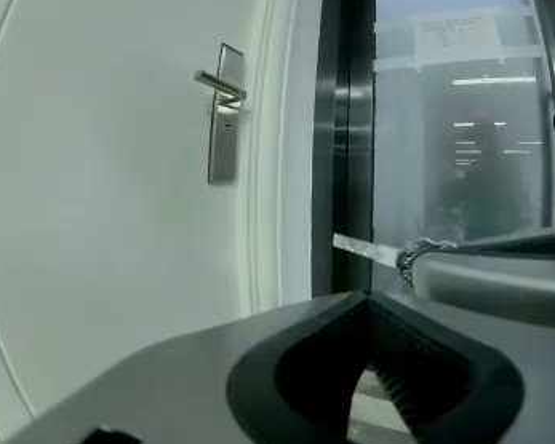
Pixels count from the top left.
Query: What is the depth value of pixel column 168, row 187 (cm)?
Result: About 49.1 centimeters from the camera.
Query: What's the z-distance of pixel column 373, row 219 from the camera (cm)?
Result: 83.2 centimeters, roughly.
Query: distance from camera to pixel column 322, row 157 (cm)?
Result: Maybe 79.0 centimeters.
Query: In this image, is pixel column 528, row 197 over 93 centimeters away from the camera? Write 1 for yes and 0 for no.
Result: 0
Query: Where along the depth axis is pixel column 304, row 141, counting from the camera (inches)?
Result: Pixel column 304, row 141 sits about 29.9 inches away.
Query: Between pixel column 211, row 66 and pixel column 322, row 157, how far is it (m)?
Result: About 0.445 meters apart.
